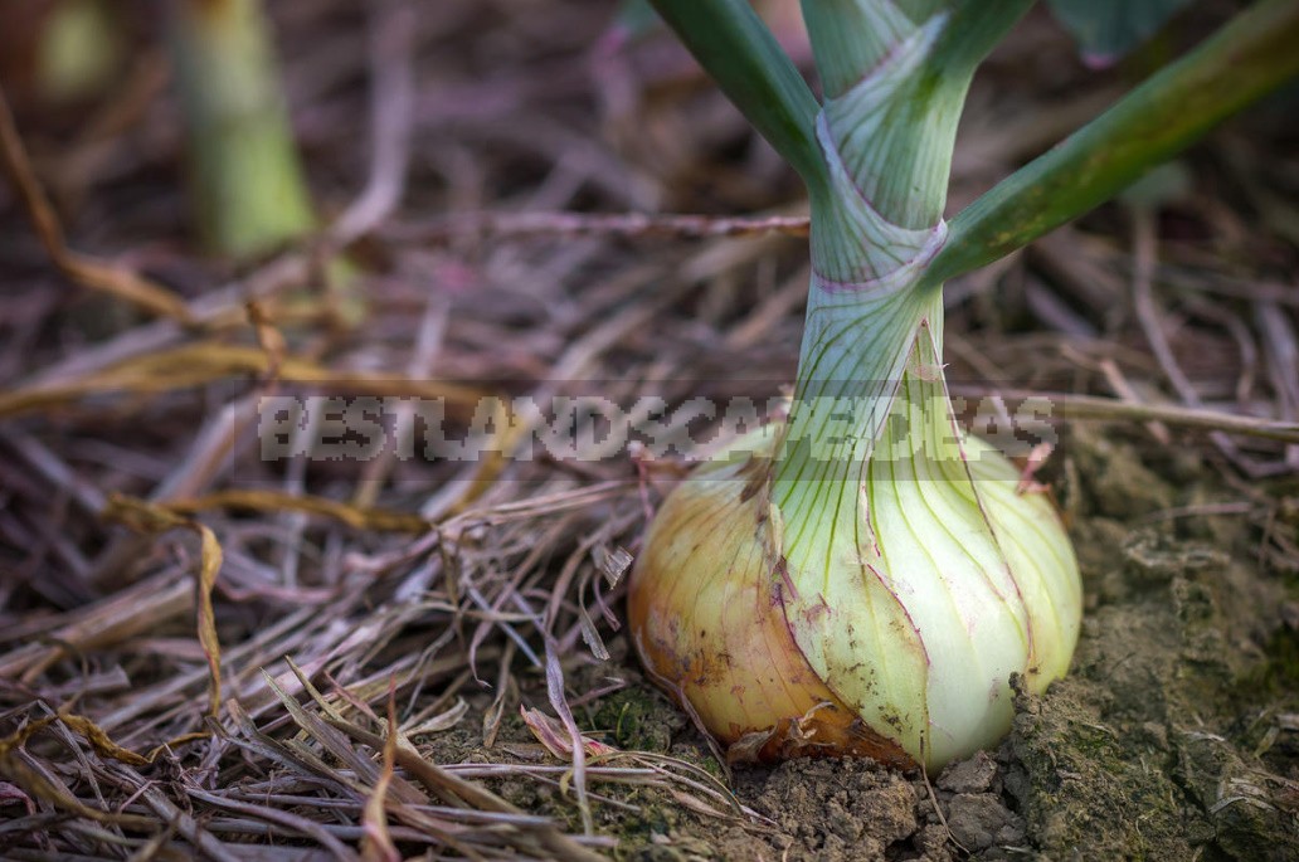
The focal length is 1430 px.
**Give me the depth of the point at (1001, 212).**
That's 0.235 m.

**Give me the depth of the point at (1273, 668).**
That's 0.294 m.

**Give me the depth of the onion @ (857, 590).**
That's 0.251 m.

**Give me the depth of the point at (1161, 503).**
That's 0.325 m.

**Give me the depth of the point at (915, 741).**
That's 0.254 m.

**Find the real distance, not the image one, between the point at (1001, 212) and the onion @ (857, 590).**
I'd say 0.069 m.

